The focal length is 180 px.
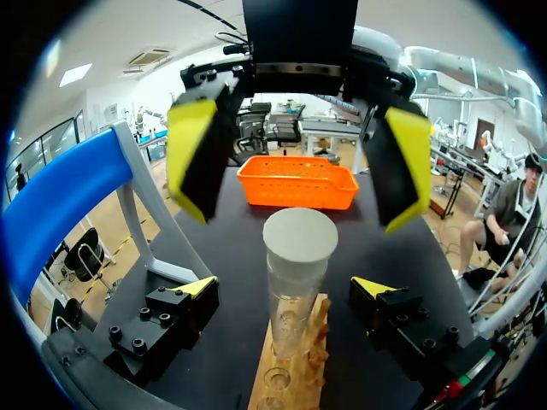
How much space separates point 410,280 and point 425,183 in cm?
30.1

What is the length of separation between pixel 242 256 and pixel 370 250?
0.254 m

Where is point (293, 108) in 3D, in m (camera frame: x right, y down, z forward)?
(0.238, -2.228, 3.387)

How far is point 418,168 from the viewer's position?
6.2 cm

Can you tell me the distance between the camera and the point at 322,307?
17.8 cm

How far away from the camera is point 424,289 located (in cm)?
23.9

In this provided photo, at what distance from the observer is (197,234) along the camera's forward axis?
38.1cm

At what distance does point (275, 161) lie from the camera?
526 mm

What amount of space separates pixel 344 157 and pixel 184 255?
3.435m

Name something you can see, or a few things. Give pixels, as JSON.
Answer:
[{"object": "clear upright test tube", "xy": [299, 256]}]

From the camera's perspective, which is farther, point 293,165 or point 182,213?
point 293,165

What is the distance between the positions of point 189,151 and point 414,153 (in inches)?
3.85

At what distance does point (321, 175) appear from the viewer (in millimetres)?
531

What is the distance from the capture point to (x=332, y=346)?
0.191 metres

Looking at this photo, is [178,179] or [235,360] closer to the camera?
[178,179]

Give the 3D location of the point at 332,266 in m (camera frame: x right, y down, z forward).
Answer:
(0.089, 0.094, 0.308)

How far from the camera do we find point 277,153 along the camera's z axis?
311.4 cm

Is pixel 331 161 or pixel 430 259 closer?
pixel 430 259
